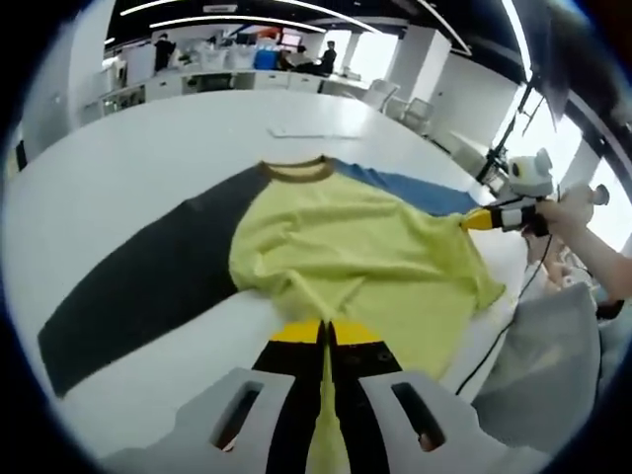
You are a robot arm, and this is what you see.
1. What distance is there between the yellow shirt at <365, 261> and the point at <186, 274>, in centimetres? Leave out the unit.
19.1
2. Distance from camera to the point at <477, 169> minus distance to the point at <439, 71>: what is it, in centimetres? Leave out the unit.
-130.7
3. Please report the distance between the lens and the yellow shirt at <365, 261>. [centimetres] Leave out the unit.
22.8
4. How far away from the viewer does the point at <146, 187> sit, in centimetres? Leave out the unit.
23.0
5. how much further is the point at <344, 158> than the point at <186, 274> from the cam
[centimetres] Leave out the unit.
25.7
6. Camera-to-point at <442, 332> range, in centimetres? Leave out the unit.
18.7
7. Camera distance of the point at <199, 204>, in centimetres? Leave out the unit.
23.6
